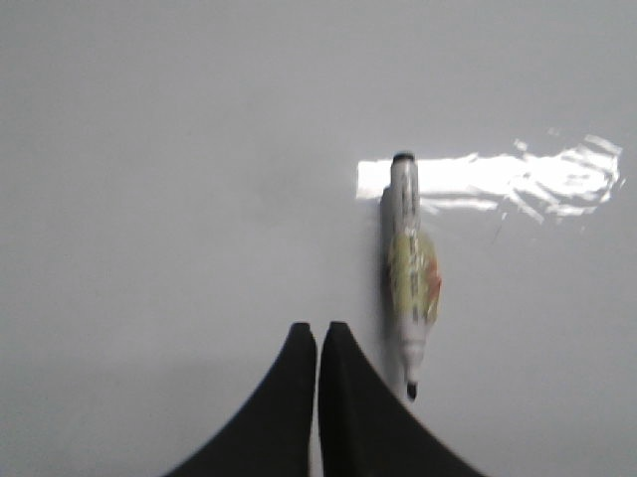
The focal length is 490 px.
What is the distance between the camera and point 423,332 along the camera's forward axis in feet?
0.828

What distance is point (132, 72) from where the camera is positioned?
340 mm

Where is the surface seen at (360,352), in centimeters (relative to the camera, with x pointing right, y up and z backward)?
(0.8, -2.6, -9.7)

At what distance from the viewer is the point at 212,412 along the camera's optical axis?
0.261 metres

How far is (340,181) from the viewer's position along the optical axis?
0.311 meters

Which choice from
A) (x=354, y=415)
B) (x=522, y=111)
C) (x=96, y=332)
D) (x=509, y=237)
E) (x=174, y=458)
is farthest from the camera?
(x=522, y=111)

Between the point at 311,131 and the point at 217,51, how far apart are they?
0.303 ft

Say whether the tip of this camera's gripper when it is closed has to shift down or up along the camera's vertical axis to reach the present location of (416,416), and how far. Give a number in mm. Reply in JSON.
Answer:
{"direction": "down", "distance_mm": 72}

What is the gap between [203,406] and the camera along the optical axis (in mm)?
262

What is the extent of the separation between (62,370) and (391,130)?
24.1cm

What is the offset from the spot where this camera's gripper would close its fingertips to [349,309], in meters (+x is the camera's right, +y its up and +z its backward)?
(0.018, -0.019, -0.165)

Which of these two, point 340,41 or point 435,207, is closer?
point 435,207

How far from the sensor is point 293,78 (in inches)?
13.36

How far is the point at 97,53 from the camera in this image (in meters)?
0.345

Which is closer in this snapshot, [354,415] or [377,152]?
[354,415]

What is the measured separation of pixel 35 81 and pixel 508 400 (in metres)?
0.357

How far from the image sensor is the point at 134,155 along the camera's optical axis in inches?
12.44

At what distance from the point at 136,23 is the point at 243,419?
0.349 metres

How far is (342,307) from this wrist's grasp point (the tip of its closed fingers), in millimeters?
167

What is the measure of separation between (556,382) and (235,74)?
275 mm

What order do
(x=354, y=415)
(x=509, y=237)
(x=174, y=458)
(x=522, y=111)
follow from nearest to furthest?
(x=354, y=415) → (x=174, y=458) → (x=509, y=237) → (x=522, y=111)

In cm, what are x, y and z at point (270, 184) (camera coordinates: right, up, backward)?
(-3.1, 2.2, -31.0)

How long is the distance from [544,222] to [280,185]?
6.47 inches

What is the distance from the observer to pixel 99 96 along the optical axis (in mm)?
332

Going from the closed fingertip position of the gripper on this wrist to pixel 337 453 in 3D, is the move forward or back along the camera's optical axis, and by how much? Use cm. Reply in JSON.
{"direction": "back", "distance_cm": 3.9}

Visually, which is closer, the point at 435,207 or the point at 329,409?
the point at 329,409

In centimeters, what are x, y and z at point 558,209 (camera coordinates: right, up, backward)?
(14.8, 0.6, -30.5)
